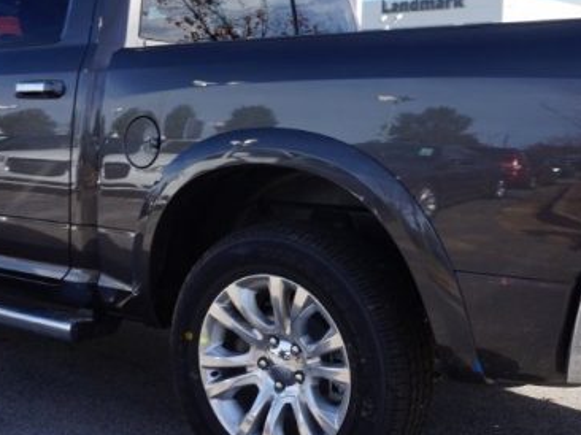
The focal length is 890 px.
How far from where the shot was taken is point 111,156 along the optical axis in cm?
319

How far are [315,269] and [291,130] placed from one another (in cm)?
44

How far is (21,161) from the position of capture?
11.3 feet

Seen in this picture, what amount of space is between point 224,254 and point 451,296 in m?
0.77

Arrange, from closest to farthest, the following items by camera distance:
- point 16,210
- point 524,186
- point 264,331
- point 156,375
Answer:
point 524,186 → point 264,331 → point 16,210 → point 156,375

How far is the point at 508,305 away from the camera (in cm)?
248

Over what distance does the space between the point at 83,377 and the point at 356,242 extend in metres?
1.84

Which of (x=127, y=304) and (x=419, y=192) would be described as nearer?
(x=419, y=192)

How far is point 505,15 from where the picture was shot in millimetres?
43021

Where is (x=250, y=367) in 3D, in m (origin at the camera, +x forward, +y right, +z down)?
(2.94, -0.13, 0.49)

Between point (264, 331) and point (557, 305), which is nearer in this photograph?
point (557, 305)

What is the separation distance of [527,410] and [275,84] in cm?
195

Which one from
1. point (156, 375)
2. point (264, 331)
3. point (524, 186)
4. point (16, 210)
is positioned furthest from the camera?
point (156, 375)

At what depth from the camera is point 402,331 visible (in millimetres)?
2680

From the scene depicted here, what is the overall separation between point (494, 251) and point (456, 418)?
147 centimetres

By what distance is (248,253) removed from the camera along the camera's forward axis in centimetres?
285

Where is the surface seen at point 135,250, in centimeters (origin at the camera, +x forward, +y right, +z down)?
(315, -55, 12)

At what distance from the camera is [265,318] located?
291 centimetres

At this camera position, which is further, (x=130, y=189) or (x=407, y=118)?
(x=130, y=189)

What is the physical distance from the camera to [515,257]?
2.45 metres

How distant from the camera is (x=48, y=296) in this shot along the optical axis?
11.4 feet

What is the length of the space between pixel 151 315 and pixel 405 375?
105cm

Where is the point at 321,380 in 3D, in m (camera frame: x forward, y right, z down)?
(2.85, 0.10, 0.52)
